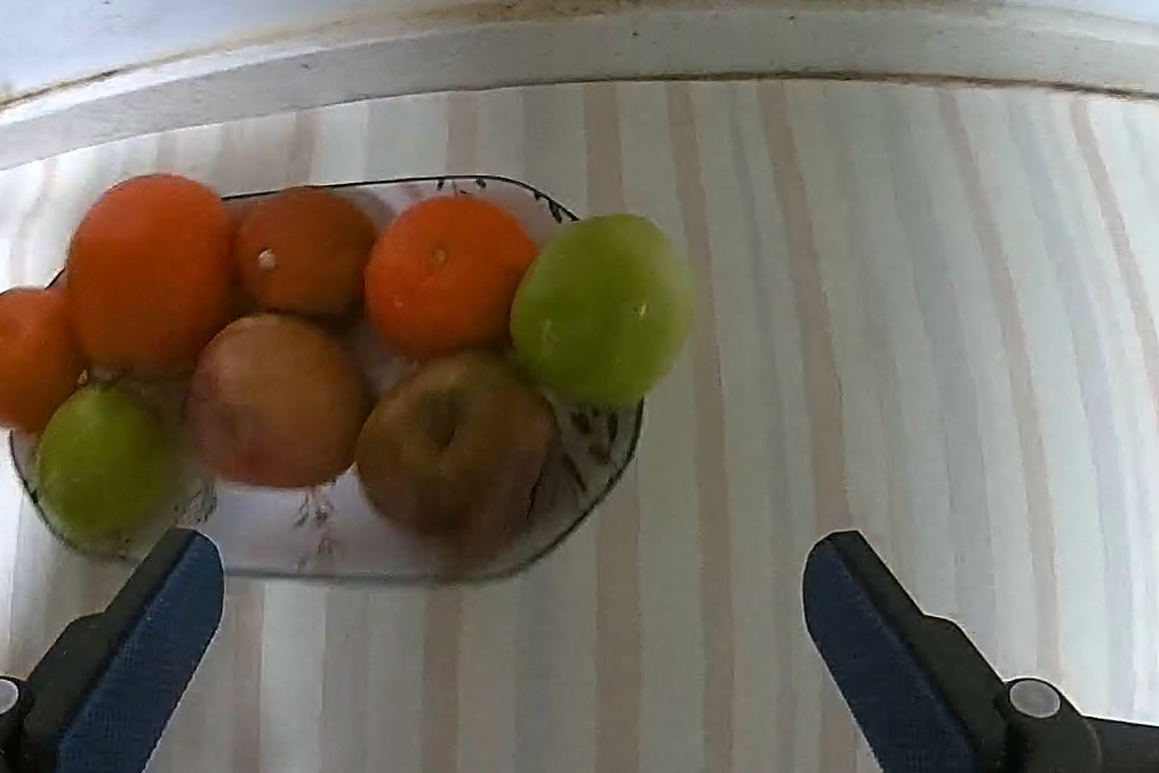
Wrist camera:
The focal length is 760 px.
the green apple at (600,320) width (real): 5 centimeters
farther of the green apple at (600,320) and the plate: the plate
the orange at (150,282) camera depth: 25 centimeters
